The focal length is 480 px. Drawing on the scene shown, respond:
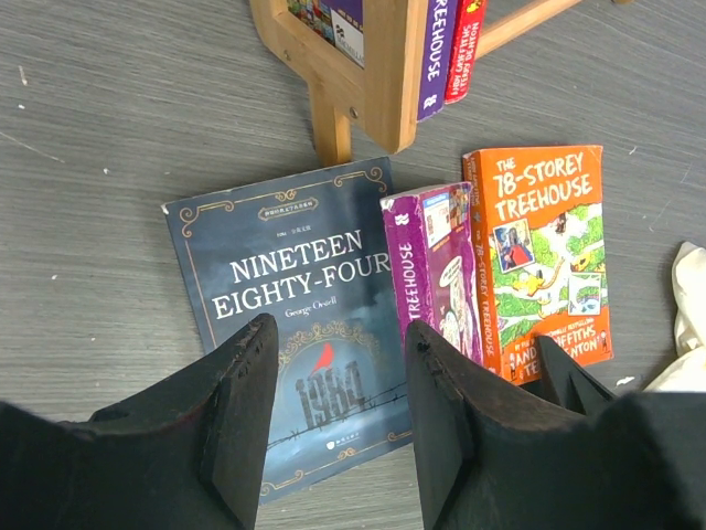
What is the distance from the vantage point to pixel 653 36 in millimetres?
489

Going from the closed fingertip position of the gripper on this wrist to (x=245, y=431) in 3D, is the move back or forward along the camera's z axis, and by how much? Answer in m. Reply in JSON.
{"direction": "back", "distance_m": 0.050}

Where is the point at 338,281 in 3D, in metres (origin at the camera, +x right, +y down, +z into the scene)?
(-0.010, 0.011, 0.322)

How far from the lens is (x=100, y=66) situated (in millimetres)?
291

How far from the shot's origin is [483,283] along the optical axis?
1.277 feet

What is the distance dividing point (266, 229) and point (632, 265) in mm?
413

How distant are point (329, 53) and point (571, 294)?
30.1 cm

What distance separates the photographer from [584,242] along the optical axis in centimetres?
43.4

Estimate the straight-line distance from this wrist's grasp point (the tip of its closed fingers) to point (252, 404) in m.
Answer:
0.048

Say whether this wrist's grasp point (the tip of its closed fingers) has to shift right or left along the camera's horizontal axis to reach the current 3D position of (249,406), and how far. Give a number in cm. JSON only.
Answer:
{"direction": "left", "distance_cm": 1.8}

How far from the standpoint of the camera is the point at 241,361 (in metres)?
0.101

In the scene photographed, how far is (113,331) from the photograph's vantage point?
0.309 metres

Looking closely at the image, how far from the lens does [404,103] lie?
0.750 feet

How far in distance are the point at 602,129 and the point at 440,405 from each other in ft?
1.566

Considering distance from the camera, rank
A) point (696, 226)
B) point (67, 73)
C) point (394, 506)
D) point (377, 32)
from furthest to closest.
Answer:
1. point (696, 226)
2. point (394, 506)
3. point (67, 73)
4. point (377, 32)

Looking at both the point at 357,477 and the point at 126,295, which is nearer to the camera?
the point at 126,295

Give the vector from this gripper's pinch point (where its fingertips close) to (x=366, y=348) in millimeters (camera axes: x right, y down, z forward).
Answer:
(14, 40, 187)

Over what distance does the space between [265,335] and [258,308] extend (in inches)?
7.28

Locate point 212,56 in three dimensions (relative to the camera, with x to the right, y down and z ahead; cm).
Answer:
(-9.4, -13.9, 31.7)

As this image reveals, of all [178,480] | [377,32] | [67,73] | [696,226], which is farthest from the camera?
[696,226]

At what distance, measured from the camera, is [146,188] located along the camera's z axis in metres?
0.309

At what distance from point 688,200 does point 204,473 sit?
0.625 metres

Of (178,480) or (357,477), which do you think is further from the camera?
(357,477)

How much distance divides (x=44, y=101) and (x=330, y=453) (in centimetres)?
29.1

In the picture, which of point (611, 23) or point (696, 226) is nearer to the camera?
point (611, 23)

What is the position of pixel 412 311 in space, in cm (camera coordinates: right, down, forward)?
(3.5, 2.8, 28.5)

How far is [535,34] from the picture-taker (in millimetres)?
426
